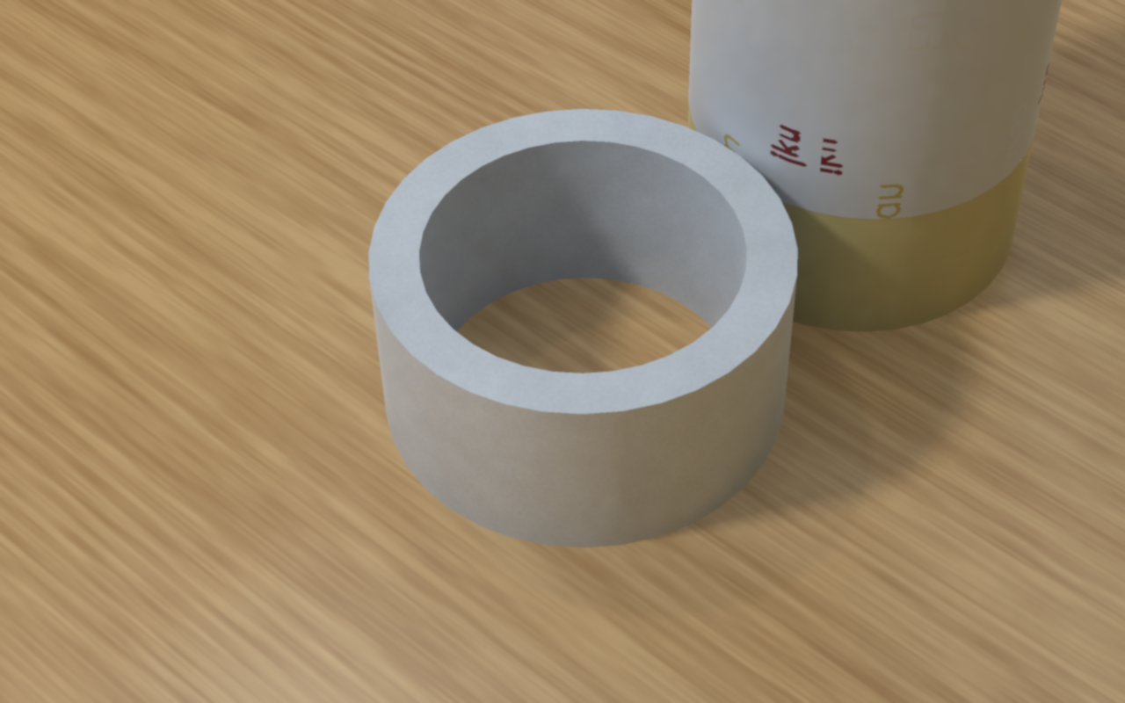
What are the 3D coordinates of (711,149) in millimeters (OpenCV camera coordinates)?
(36, -49, 498)

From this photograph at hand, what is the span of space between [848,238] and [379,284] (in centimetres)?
11.6

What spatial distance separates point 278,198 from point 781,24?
164 mm

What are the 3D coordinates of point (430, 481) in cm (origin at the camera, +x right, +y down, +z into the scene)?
(-3.1, 3.1, 48.6)

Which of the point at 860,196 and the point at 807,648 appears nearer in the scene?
the point at 807,648

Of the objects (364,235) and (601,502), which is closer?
(601,502)

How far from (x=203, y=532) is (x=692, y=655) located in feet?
0.390

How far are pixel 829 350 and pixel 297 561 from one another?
14.4 cm

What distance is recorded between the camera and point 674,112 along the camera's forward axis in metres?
0.580

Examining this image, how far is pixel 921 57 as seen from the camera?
45.6 cm

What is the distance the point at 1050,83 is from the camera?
1.921ft

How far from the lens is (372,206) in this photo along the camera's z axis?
556mm

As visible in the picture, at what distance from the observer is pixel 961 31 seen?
452 mm

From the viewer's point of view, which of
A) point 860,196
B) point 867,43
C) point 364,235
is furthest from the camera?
point 364,235

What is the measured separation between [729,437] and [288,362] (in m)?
0.120

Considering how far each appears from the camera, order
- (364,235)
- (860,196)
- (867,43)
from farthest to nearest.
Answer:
1. (364,235)
2. (860,196)
3. (867,43)

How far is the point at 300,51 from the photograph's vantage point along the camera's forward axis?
60.1 centimetres

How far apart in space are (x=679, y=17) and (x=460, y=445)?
0.645 ft

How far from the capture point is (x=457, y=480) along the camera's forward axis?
1.559 feet

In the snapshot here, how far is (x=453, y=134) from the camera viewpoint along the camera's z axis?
57.5 centimetres

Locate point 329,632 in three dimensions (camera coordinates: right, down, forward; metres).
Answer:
(-0.053, 0.063, 0.463)

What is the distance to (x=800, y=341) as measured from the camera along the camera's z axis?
1.707 feet

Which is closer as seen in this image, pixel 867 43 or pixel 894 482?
pixel 867 43
